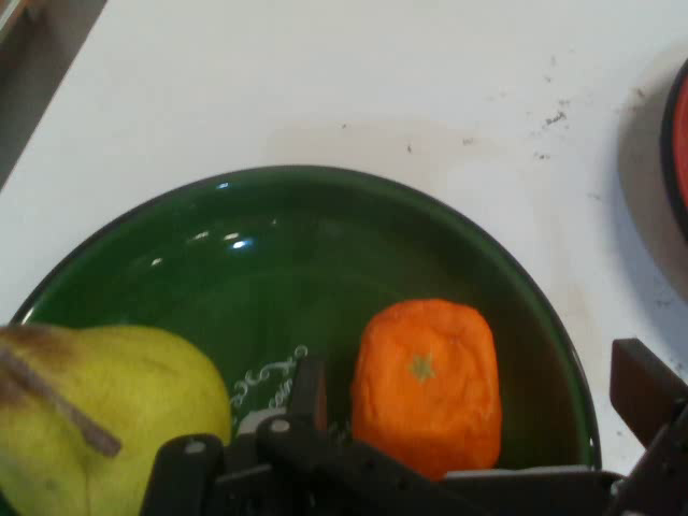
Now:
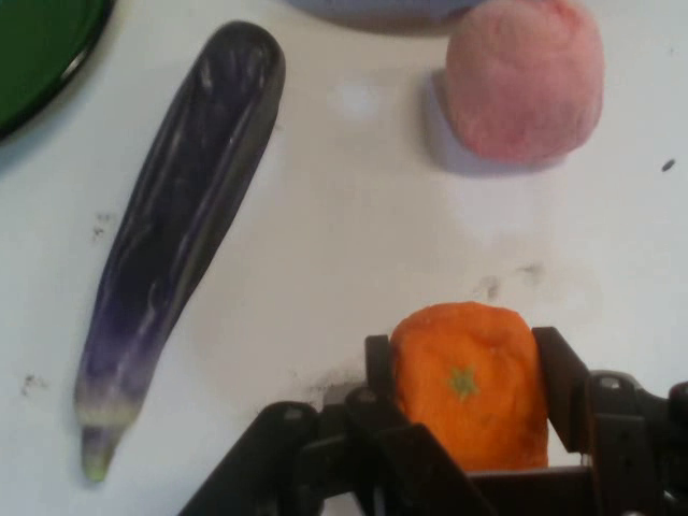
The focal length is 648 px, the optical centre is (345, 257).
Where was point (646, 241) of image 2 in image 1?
out of view
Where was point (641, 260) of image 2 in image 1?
out of view
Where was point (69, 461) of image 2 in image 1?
out of view
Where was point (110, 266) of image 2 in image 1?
out of view
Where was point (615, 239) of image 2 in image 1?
out of view
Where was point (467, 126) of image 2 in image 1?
out of view
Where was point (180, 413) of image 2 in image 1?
out of view
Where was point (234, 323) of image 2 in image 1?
out of view
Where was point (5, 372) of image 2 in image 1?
out of view
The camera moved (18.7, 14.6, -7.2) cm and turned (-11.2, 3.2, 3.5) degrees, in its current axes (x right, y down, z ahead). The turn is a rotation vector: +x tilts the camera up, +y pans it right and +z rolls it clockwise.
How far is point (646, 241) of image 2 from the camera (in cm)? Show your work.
Match in image 1: out of view, so can't triangulate
Depth ≈ 29.7 cm
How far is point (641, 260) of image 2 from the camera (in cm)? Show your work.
Match in image 1: out of view, so can't triangulate
Depth ≈ 29.5 cm
